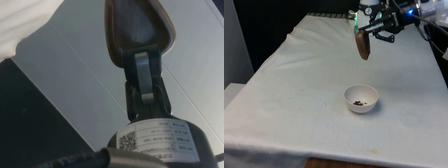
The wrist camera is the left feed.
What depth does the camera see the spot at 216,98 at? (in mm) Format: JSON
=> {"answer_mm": 1452}
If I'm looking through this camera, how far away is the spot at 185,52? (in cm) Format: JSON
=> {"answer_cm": 136.7}
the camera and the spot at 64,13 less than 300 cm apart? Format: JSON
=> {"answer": true}
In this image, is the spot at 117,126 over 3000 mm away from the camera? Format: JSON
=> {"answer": false}
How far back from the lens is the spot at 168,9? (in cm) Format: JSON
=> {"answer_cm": 128.0}
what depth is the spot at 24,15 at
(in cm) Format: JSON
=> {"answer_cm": 59.3}
